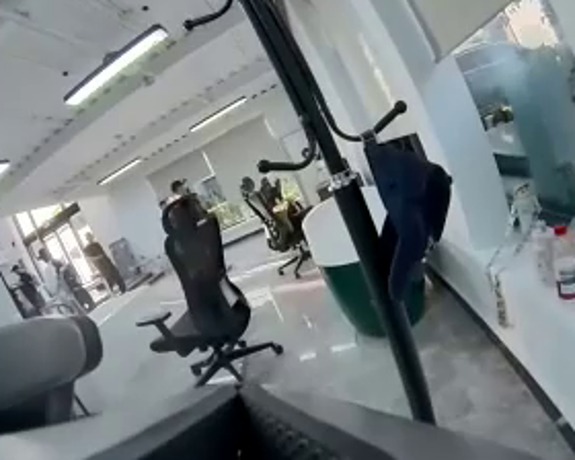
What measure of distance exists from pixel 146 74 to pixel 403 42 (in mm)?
2914

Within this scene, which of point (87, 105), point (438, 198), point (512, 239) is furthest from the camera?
point (87, 105)

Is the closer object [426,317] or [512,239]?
[512,239]

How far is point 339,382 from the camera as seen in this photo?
1477mm

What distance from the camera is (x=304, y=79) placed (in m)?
0.51

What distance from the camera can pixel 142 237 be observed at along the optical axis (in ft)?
13.64

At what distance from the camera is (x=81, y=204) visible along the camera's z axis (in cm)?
385.5

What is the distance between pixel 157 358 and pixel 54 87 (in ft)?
9.86

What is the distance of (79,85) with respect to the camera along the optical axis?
2.31m

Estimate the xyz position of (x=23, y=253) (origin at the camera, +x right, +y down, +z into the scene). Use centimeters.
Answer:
(-377.2, 33.7, 349.2)

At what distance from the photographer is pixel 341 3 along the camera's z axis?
1900 mm

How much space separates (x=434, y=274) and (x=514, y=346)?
0.98 meters

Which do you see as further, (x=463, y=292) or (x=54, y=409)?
(x=463, y=292)

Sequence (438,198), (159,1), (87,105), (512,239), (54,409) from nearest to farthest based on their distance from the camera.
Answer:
(54,409) → (438,198) → (512,239) → (159,1) → (87,105)

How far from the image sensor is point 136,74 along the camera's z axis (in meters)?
3.08

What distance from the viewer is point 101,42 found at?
232.9 cm

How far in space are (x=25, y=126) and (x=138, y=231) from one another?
2.08 m

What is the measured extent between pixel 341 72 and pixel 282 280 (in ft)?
6.99

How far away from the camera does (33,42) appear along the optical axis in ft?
5.90

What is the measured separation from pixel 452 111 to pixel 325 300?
5.423 feet

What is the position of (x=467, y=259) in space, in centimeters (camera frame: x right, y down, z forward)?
(80.1, 12.8, 131.6)

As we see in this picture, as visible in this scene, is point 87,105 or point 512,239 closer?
point 512,239

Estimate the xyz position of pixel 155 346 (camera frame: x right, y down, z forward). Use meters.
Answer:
(-0.782, 0.706, 1.682)
